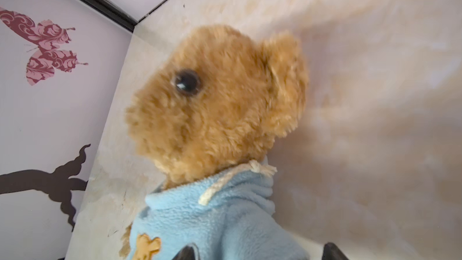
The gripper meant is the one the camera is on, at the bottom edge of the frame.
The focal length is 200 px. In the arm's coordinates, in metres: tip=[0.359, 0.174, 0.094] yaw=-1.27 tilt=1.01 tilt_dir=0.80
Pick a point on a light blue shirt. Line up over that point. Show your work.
Light blue shirt: at (229, 233)
Spot straight below the gripper: (317, 241)
Error right in the picture ≈ -0.023 m
Error up in the picture ≈ 0.008 m
Picture right, in the arm's axes = (cos(yaw), sin(yaw)) = (cos(-1.27), sin(-1.27)) = (0.296, -0.955)
Picture up, in the arm's axes = (-sin(yaw), cos(yaw)) = (0.955, 0.296)
Move = error right × picture right + error up × picture up = -0.023 × (0.296, -0.955) + 0.008 × (0.955, 0.296) = (0.001, 0.024) m
Target = tip + move = (0.359, 0.174) + (0.001, 0.024) = (0.360, 0.198) m
Length of the move = √(0.001² + 0.024²) = 0.024 m
Already lined up (within 0.02 m)? 0.024 ≥ 0.02, so no
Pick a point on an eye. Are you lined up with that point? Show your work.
Eye: at (186, 81)
Spot straight below the gripper: (317, 241)
Error right in the picture ≈ -0.037 m
Error up in the picture ≈ 0.096 m
Picture right, in the arm's axes = (cos(yaw), sin(yaw)) = (cos(-1.27), sin(-1.27)) = (0.296, -0.955)
Picture up, in the arm's axes = (-sin(yaw), cos(yaw)) = (0.955, 0.296)
Move = error right × picture right + error up × picture up = -0.037 × (0.296, -0.955) + 0.096 × (0.955, 0.296) = (0.081, 0.064) m
Target = tip + move = (0.359, 0.174) + (0.081, 0.064) = (0.440, 0.238) m
Length of the move = √(0.081² + 0.064²) = 0.103 m
Lined up (within 0.02 m)? 0.103 ≥ 0.02, so no
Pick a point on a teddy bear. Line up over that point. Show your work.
Teddy bear: at (210, 113)
Spot straight below the gripper: (317, 241)
Error right in the picture ≈ -0.032 m
Error up in the picture ≈ 0.079 m
Picture right, in the arm's axes = (cos(yaw), sin(yaw)) = (cos(-1.27), sin(-1.27)) = (0.296, -0.955)
Picture up, in the arm's axes = (-sin(yaw), cos(yaw)) = (0.955, 0.296)
Move = error right × picture right + error up × picture up = -0.032 × (0.296, -0.955) + 0.079 × (0.955, 0.296) = (0.066, 0.054) m
Target = tip + move = (0.359, 0.174) + (0.066, 0.054) = (0.425, 0.228) m
Length of the move = √(0.066² + 0.054²) = 0.085 m
Already lined up (within 0.02 m)? 0.085 ≥ 0.02, so no
